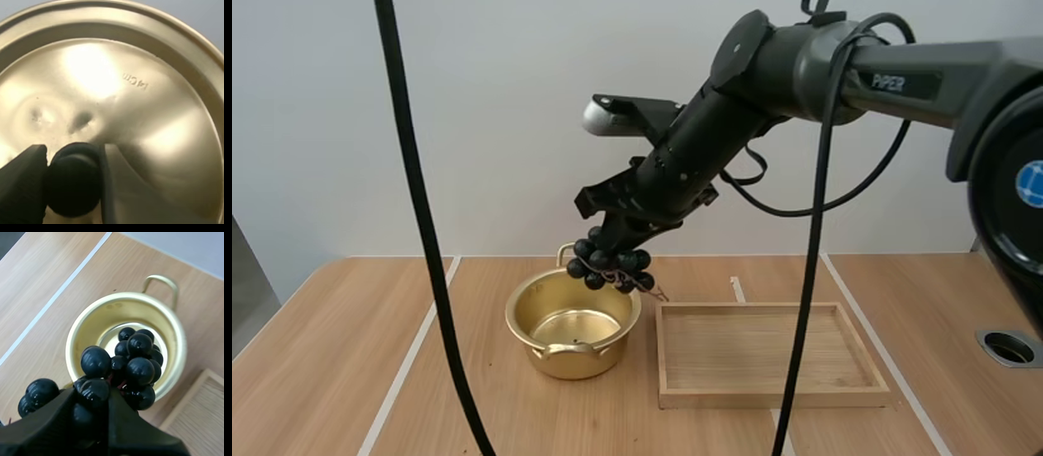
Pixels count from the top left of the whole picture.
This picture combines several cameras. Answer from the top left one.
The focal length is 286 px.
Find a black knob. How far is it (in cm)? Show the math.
Location: (73, 187)
Endpoints: (72, 144), (72, 217)
Apparent size = 217 − 144 = 73 px
Physical size ≈ 3.0 cm
Distance = focal length × physical size ÷ apparent size = 286 × 3.0 ÷ 73 = 11.8 cm
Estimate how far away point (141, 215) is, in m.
0.064
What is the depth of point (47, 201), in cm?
11.5
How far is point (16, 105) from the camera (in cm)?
15.2
